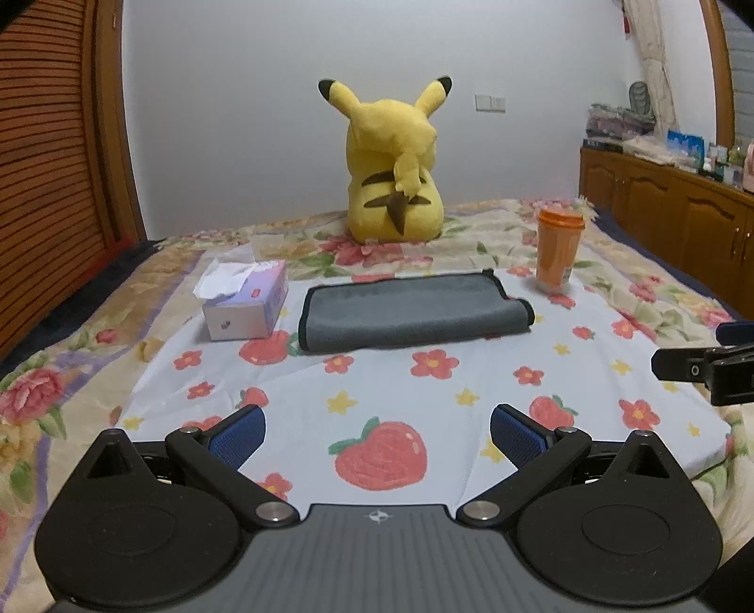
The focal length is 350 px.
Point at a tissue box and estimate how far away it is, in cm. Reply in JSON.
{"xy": [248, 302], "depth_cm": 43.4}
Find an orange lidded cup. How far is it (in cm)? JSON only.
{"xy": [559, 252], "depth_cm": 49.9}
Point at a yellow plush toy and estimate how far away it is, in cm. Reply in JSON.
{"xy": [394, 174], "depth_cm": 73.3}
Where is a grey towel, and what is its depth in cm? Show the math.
Pixel: (415, 311)
Edges: (299, 323), (526, 300)
Apparent size = sqrt((526 - 299)^2 + (323 - 300)^2) = 228 px
True size: about 30.2 cm
Distance = focal length * true size / apparent size = 350 * 30.2 / 228 = 46.4 cm
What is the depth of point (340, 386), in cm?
36.9
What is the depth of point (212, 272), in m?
0.476
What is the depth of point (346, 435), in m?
0.309
